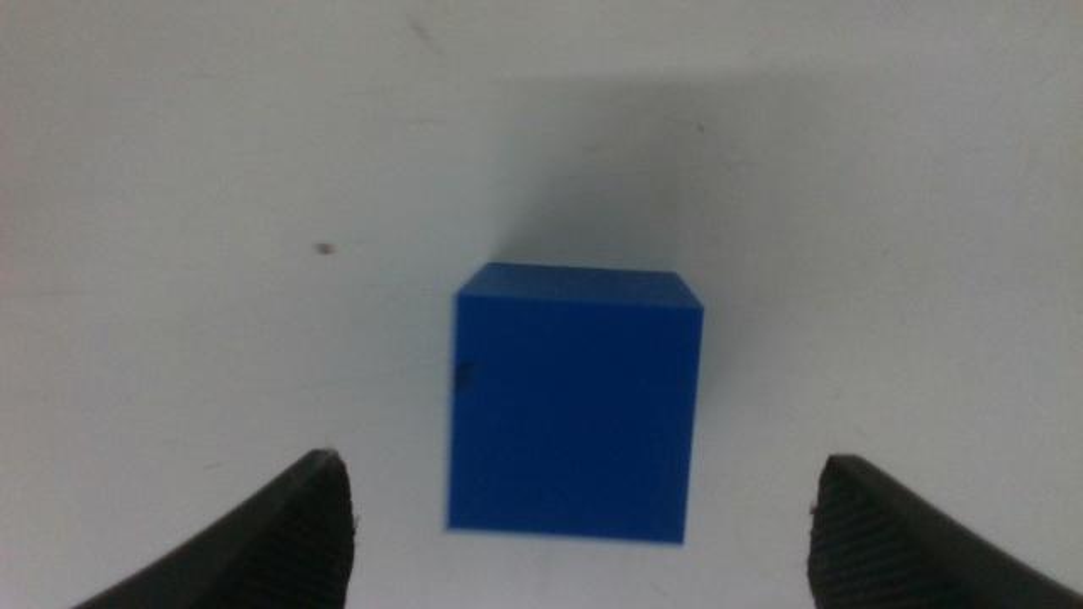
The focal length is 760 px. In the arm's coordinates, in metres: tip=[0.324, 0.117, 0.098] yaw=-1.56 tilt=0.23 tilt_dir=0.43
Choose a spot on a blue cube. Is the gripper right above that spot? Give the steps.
Blue cube: pixel (576, 398)
Where the gripper would land: (591, 436)
Error right in the picture ≈ -0.003 m
Error up in the picture ≈ 0.008 m
Picture right, in the arm's axes = (cos(yaw), sin(yaw)) = (cos(-1.56), sin(-1.56)) = (0.011, -1.000)
Picture up, in the arm's axes = (-sin(yaw), cos(yaw)) = (1.000, 0.011)
Move = error right × picture right + error up × picture up = -0.003 × (0.011, -1.000) + 0.008 × (1.000, 0.011) = (0.008, 0.003) m
Target = tip + move = (0.324, 0.117) + (0.008, 0.003) = (0.332, 0.120) m
Distance to move = √(0.008² + 0.003²) = 0.009 m
Lined up (within 0.02 m)? 0.009 < 0.02, so yes
